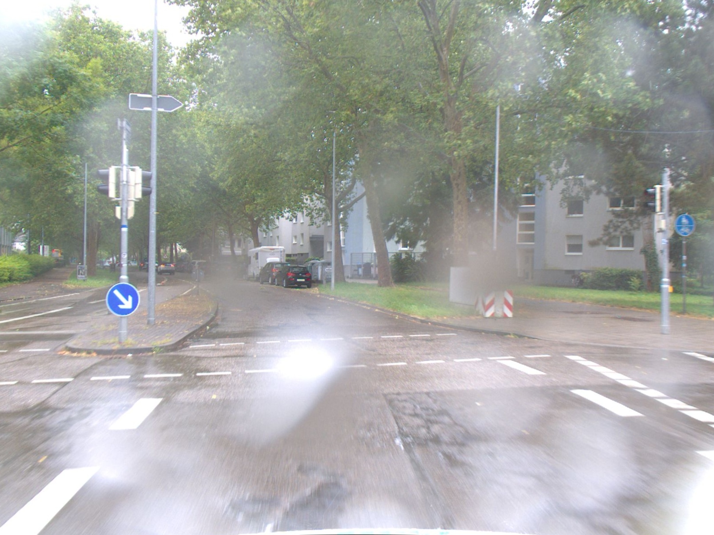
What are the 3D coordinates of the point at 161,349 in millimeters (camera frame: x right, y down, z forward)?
(-3669, 1463, 13511)

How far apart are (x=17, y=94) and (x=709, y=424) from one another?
23.9 metres

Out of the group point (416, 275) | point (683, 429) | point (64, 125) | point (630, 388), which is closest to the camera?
point (683, 429)

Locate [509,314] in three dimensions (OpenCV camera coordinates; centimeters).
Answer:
(422, 123, 1992)

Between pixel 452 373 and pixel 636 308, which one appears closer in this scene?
pixel 452 373

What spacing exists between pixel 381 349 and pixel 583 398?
5.46 metres

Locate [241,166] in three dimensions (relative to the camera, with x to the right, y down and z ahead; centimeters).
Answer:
(-760, -634, 4718)

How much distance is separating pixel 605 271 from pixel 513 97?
110ft

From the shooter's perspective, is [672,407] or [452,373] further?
[452,373]

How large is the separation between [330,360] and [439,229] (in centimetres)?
3612

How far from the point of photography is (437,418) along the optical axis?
23.4 feet

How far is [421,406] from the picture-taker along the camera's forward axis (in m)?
7.77

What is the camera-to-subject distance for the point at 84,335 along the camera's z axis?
1360 centimetres

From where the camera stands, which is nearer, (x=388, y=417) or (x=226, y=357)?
(x=388, y=417)

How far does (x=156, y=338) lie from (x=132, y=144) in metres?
48.5

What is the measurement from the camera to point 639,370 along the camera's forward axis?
1068cm

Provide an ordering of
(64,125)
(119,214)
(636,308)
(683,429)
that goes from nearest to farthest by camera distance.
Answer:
(683,429), (636,308), (64,125), (119,214)

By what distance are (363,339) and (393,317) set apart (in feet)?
17.3

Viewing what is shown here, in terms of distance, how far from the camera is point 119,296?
532 inches

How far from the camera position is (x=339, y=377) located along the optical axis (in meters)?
9.96

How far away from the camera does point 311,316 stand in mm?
21191

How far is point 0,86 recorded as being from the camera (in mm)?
23445

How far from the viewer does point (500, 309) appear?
1985 cm
